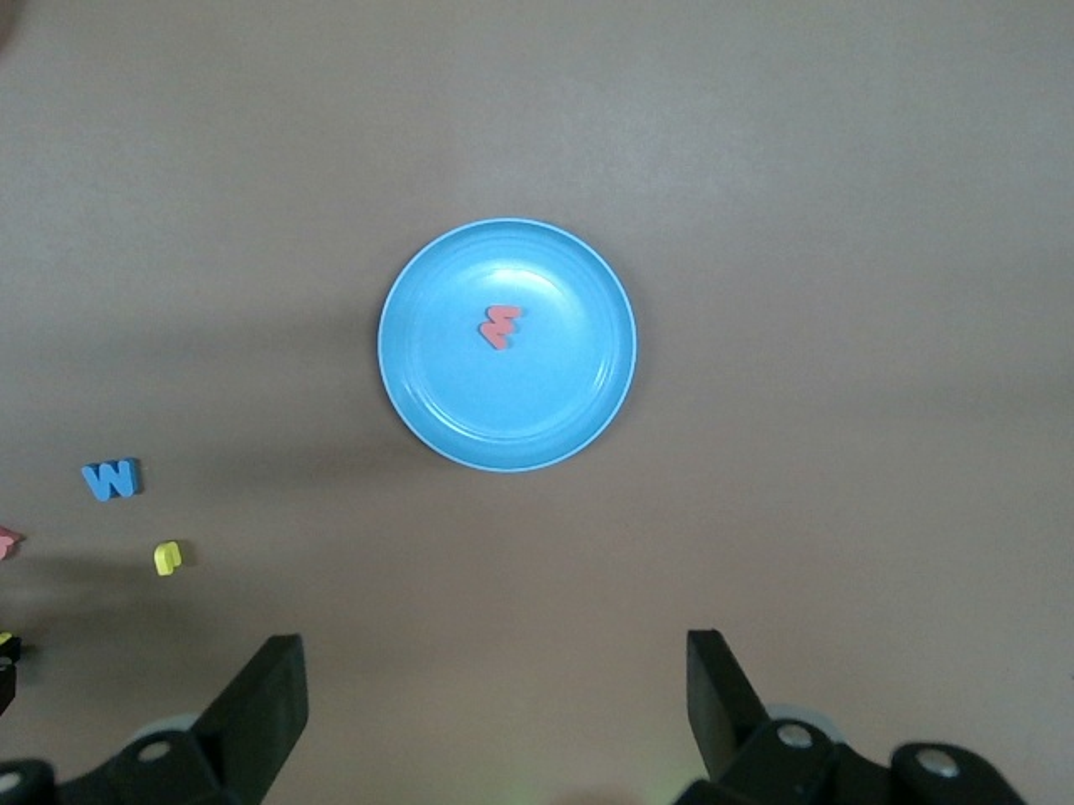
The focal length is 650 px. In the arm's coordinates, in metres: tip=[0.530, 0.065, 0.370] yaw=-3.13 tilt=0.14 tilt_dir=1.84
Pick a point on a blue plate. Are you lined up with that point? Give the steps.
Blue plate: at (509, 339)
Where the gripper would land: (505, 365)
Offset right in the picture ≈ 0.004 m
Offset up in the picture ≈ 0.021 m
Picture right, in the arm's axes = (cos(yaw), sin(yaw)) = (cos(-3.13), sin(-3.13)) = (-1.000, -0.012)
Picture up, in the arm's axes = (-sin(yaw), cos(yaw)) = (0.012, -1.000)
Move = offset right × picture right + offset up × picture up = 0.004 × (-1.000, -0.012) + 0.021 × (0.012, -1.000) = (-0.004, -0.021) m
Goal = tip + move = (0.530, 0.065) + (-0.004, -0.021) = (0.526, 0.044) m
Length of the move = √((-0.004)² + (-0.021)²) = 0.021 m
Lined up (within 0.02 m)? 0.021 ≥ 0.02, so no
